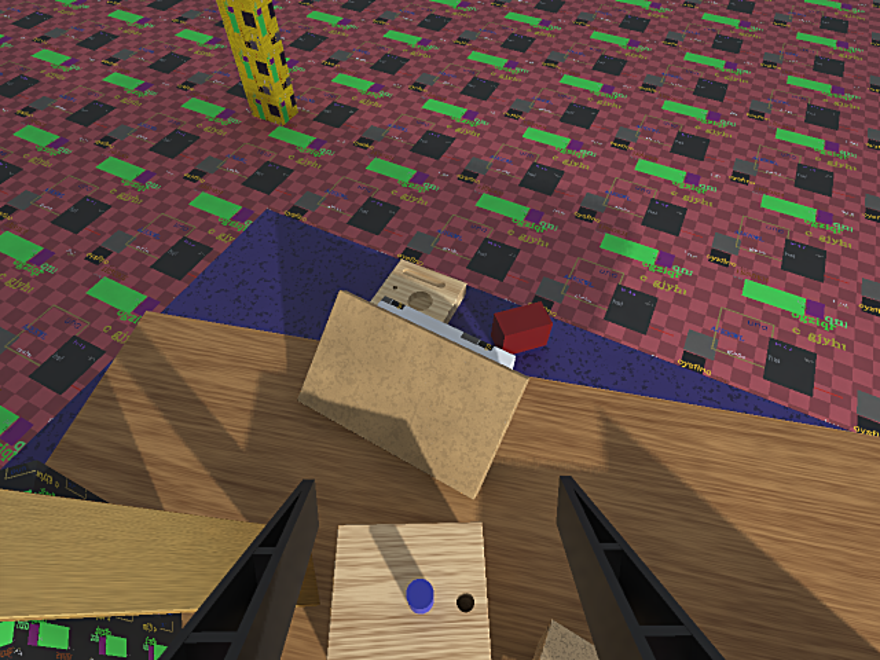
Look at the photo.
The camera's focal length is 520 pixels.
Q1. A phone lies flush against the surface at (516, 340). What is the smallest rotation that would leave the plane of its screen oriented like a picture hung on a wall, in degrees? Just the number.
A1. 1

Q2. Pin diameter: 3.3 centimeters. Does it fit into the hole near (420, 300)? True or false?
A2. false

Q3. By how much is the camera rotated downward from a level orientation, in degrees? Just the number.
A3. 55

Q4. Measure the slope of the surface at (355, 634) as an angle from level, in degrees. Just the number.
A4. 0

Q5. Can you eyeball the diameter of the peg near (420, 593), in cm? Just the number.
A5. 1.4

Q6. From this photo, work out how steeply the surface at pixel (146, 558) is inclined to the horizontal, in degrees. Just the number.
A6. 62

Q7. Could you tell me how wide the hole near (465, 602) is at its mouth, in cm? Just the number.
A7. 1.0

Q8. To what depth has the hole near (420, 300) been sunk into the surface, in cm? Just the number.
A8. 0.9

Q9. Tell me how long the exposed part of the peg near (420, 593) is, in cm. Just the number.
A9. 1.8

